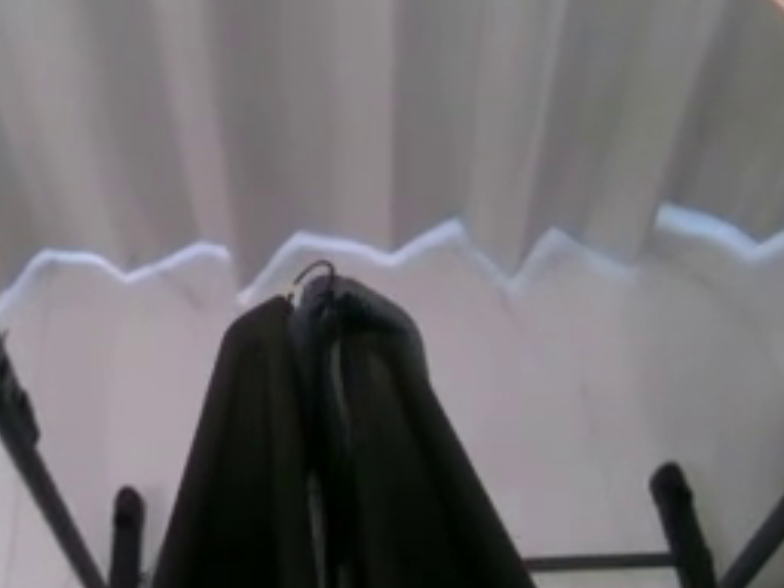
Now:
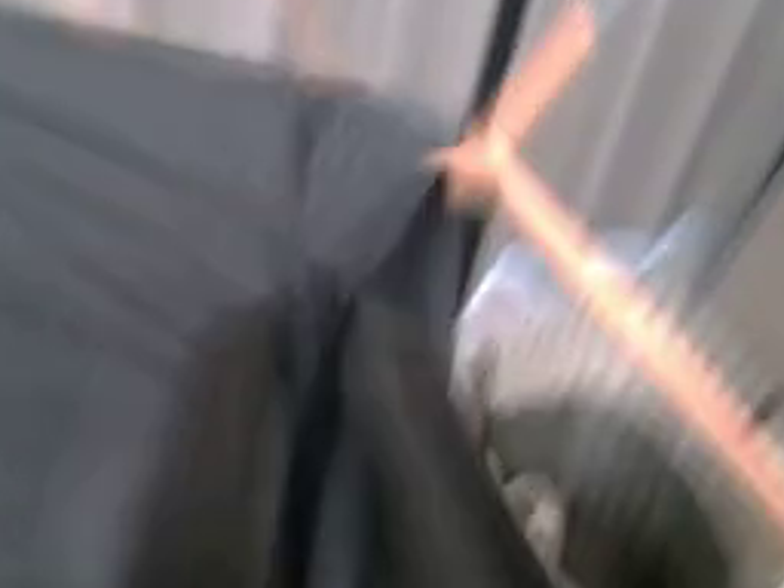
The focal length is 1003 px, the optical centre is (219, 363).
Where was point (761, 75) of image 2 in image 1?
out of view
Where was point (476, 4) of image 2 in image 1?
out of view
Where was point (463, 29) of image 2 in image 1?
out of view
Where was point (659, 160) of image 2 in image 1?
out of view
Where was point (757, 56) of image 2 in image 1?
out of view
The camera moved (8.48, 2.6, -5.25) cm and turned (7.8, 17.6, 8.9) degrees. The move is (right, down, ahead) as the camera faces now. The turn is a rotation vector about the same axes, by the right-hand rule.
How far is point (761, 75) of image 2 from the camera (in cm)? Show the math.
In image 1: out of view, so can't triangulate
Estimated depth ≈ 163.5 cm
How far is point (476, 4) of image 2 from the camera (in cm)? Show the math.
In image 1: out of view, so can't triangulate
Estimated depth ≈ 137.4 cm
